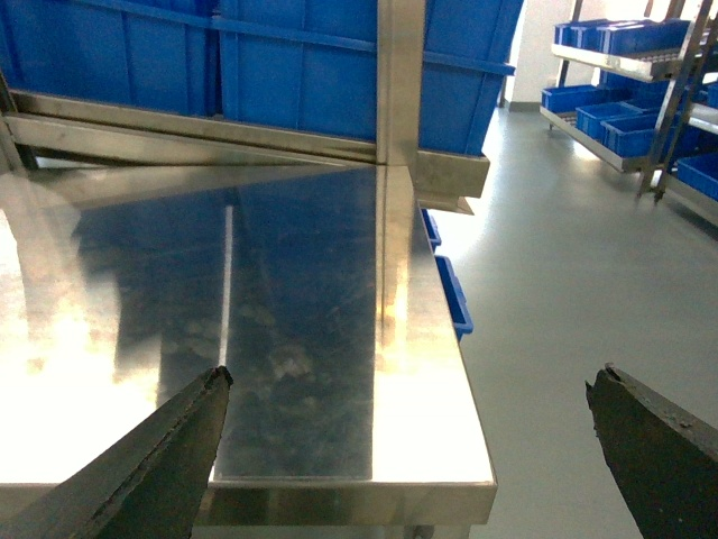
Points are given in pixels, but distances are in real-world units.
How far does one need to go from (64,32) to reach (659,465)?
964 mm

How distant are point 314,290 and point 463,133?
50.8cm

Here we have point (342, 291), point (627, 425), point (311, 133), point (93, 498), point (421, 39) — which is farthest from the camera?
point (311, 133)

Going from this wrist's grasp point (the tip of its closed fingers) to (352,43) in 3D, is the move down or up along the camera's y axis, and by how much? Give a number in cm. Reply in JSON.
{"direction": "up", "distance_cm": 38.8}

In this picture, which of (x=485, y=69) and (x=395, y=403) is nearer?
(x=395, y=403)

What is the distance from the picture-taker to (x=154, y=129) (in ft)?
2.436

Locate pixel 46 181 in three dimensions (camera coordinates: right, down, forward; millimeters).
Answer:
(-477, -147, 670)

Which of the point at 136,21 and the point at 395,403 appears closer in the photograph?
the point at 395,403

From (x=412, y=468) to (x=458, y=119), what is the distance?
66.0cm

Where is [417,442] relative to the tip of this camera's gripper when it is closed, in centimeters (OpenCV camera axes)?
(2.0, 7.0, 15.6)

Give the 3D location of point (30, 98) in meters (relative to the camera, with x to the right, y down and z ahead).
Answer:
(-0.537, -0.291, 0.719)

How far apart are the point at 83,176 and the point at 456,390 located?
0.668m

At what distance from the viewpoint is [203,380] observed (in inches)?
3.76

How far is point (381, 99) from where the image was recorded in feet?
2.202

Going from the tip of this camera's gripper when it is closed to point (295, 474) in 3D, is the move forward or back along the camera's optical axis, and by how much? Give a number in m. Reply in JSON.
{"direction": "forward", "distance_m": 0.138}

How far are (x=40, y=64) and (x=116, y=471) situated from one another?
0.957 meters

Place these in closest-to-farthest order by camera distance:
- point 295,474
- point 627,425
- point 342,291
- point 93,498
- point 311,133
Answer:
point 93,498
point 627,425
point 295,474
point 342,291
point 311,133

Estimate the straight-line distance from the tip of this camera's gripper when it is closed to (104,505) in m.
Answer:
0.060

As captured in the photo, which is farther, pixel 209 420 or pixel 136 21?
pixel 136 21

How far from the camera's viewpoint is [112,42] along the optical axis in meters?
0.744

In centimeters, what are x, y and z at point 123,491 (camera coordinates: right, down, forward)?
(-3.7, 3.2, 6.8)

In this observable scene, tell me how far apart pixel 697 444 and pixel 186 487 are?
0.090 metres

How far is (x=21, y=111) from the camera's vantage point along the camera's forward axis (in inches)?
28.66

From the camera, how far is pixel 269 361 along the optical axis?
319mm

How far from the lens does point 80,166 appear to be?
75.0cm

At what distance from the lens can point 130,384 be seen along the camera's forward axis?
0.980 ft

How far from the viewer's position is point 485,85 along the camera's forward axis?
29.00 inches
